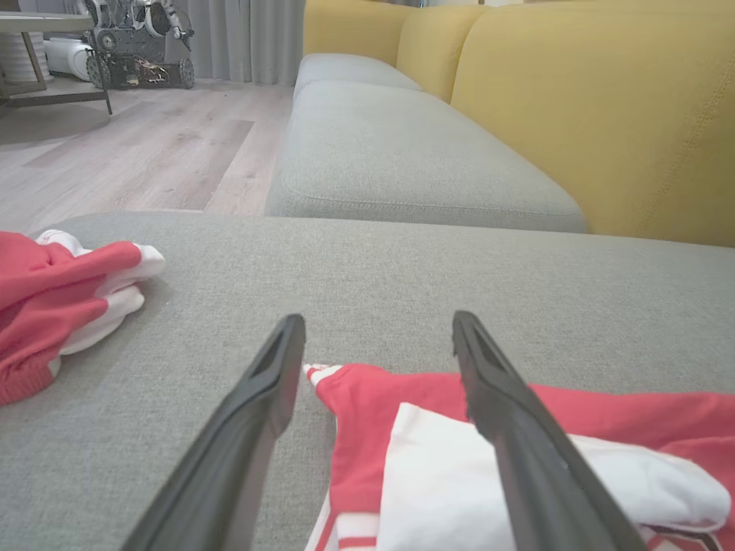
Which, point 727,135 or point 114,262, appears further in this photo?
point 727,135

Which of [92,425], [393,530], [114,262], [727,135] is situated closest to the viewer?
[393,530]

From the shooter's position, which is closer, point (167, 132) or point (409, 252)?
point (409, 252)

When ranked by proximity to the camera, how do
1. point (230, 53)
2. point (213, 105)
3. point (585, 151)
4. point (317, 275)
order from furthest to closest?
point (230, 53), point (213, 105), point (585, 151), point (317, 275)

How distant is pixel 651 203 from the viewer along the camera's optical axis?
1.971 feet

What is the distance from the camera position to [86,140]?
1.68m

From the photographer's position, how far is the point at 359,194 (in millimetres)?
589

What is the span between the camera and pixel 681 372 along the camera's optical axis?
0.835 ft

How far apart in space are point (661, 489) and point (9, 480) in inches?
11.25

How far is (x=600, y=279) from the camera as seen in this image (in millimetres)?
352

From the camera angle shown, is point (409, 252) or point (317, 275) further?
point (409, 252)

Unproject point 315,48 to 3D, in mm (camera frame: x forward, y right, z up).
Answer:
(2593, -351, 1547)

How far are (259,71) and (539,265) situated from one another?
3684 millimetres

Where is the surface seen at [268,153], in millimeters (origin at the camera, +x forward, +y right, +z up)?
(1796, -466, 576)

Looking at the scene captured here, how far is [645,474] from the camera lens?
0.461 ft

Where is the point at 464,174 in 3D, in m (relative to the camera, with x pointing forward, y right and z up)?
(0.658, 0.170, 0.176)

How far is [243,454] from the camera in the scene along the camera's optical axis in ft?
0.22

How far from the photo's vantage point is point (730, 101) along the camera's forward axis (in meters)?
0.50

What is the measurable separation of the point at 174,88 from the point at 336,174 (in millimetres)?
2876

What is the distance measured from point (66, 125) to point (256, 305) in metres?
2.21

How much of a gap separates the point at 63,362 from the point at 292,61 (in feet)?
12.22

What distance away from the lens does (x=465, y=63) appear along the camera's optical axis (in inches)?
54.38

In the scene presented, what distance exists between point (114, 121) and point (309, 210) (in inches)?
78.38
